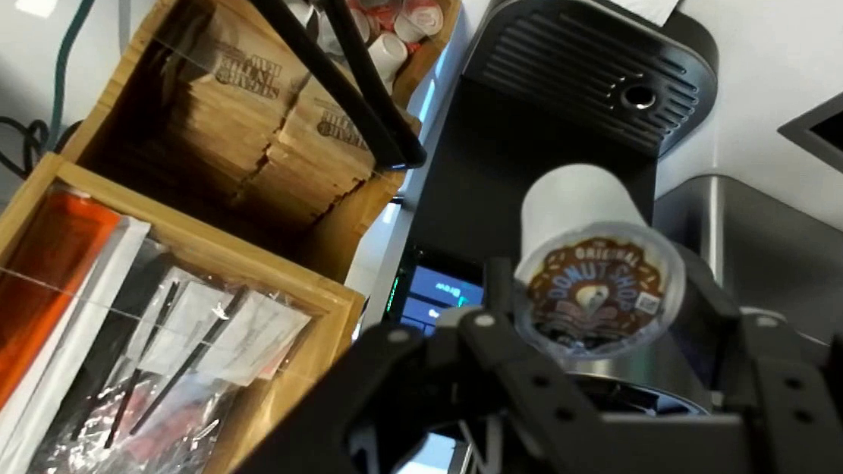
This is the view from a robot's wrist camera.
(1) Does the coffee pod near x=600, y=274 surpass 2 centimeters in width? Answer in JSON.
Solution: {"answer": true}
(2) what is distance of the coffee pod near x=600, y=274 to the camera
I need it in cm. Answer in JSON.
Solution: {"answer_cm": 15.0}
